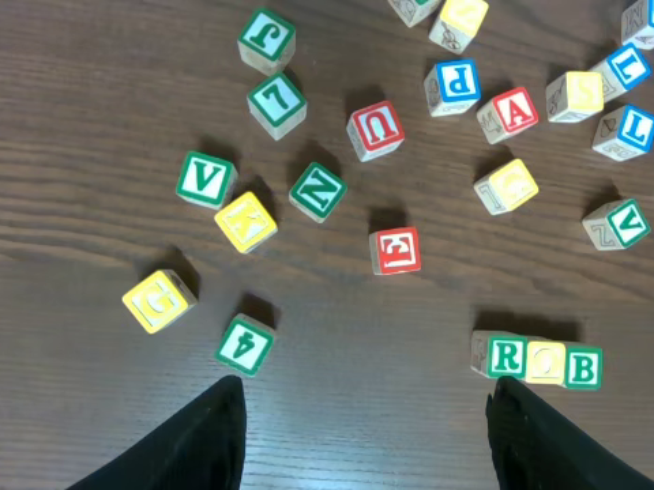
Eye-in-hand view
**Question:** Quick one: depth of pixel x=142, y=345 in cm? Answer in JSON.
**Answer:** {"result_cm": 31.8}

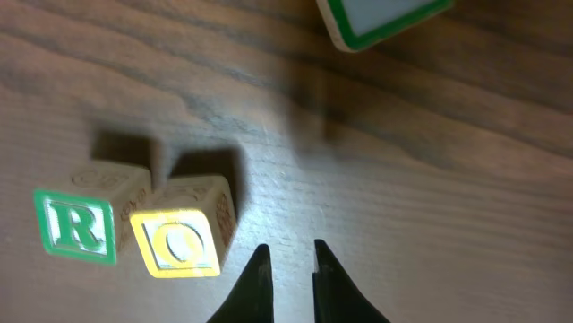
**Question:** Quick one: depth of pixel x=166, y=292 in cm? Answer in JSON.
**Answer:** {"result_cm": 16.0}

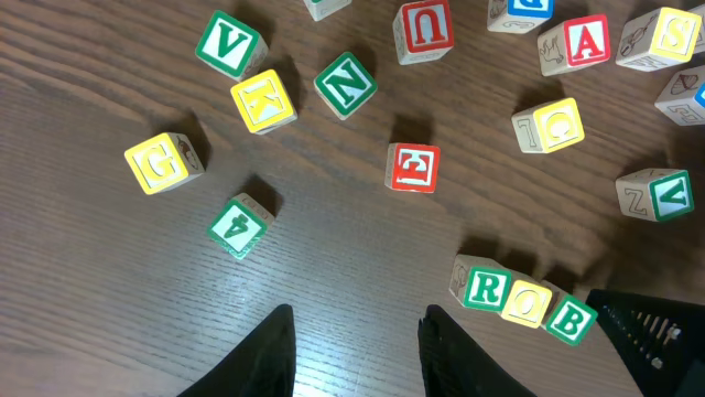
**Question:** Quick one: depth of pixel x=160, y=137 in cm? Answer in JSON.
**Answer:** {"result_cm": 21.8}

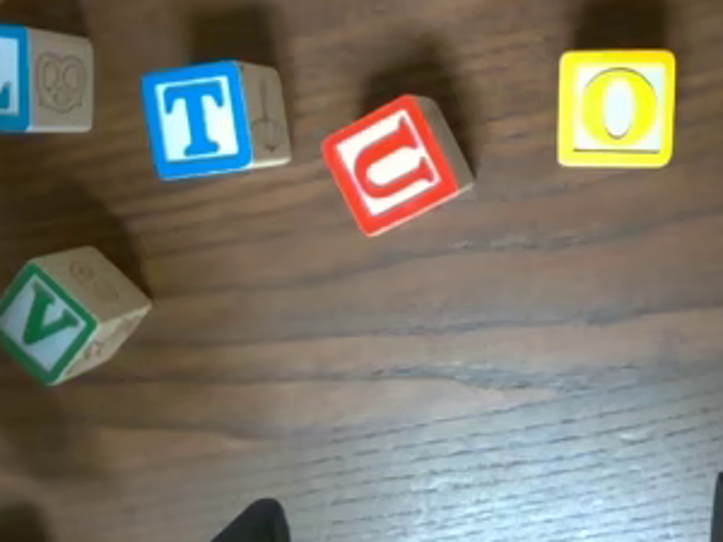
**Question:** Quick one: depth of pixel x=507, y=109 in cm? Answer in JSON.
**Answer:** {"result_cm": 23.3}

